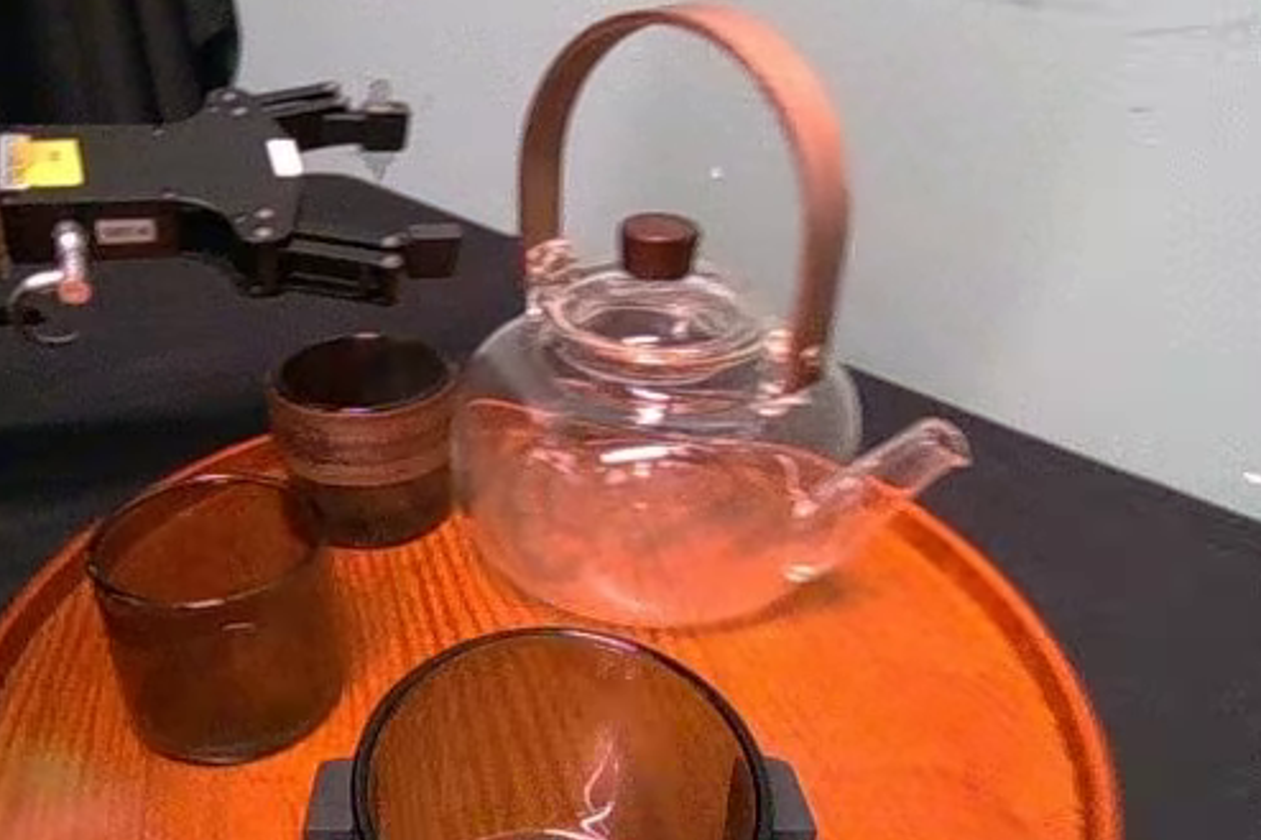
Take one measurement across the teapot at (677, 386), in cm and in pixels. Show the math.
Actual size ≈ 19.3 cm
Endpoints: (549, 66), (767, 609)
Apparent size = √((767 − 549)² + (609 − 66)²) = 585 px
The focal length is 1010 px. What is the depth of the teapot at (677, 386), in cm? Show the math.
Distance = focal length × actual size / apparent size = 1010 × 19.3 / 585 = 33.3 cm
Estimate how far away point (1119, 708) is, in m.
0.313
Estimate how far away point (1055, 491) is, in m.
0.422
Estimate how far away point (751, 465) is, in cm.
31.2
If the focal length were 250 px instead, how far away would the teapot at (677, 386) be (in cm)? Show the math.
Distance = focal length × actual size / apparent size = 250 × 19.3 / 585 = 8.2 cm
